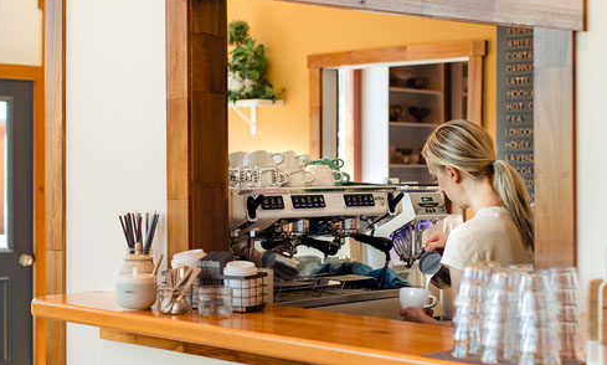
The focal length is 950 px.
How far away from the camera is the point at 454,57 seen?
605 centimetres

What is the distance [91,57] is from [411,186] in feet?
5.25

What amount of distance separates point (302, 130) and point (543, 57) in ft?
15.5

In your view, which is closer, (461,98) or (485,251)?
(485,251)

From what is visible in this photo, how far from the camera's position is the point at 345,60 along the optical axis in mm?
6624

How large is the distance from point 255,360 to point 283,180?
2.89 feet

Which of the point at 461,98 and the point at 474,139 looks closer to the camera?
the point at 474,139

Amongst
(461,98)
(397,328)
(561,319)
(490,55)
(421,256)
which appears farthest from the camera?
(461,98)

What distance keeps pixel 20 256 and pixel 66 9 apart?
3257mm

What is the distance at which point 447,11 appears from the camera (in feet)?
7.99

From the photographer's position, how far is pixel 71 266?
3.51 m

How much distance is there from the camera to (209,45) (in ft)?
10.4

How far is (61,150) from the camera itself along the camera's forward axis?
3.50 m

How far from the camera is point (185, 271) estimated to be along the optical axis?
2.81 metres

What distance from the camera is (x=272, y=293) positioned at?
303 centimetres

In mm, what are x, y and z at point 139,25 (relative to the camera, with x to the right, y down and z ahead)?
(-560, -537, 3265)

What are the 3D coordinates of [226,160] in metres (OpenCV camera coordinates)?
(-0.26, -0.07, 3.23)

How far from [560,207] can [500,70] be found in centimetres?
345

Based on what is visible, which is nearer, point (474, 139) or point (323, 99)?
point (474, 139)

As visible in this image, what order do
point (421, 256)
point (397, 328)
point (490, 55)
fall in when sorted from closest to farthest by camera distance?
point (397, 328) < point (421, 256) < point (490, 55)

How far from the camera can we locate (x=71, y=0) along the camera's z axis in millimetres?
3477

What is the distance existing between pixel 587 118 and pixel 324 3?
0.83 metres

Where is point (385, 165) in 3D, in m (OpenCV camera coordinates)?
(0.62, -0.13, 7.26)
